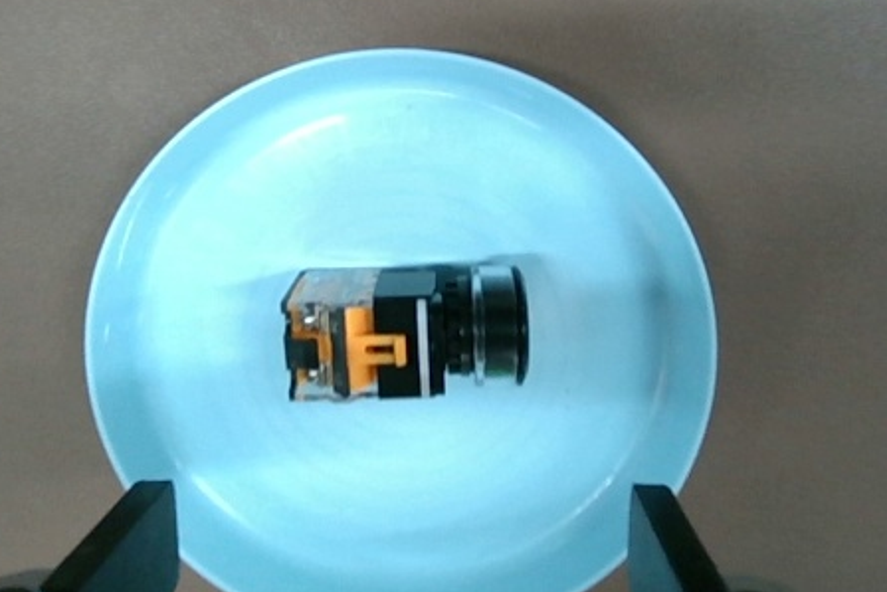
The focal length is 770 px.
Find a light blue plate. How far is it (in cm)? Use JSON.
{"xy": [448, 515], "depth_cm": 25.3}
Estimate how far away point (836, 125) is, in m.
0.232
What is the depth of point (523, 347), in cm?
21.3
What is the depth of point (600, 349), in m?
0.239
